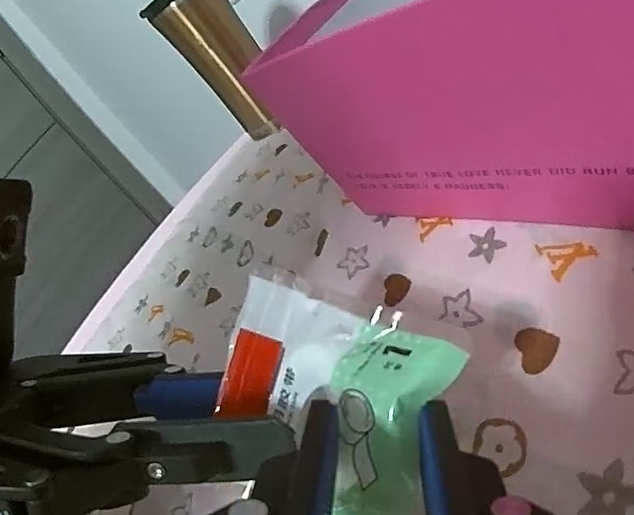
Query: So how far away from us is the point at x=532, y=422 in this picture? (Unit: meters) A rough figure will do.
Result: 0.14 meters.
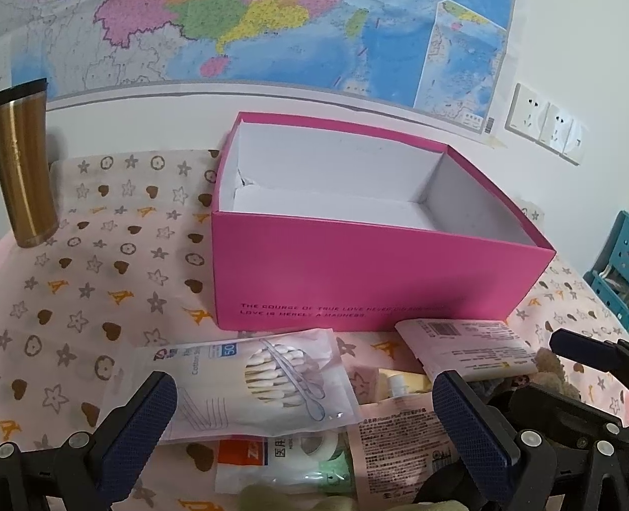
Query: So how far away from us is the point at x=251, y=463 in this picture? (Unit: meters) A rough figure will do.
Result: 0.14 meters.
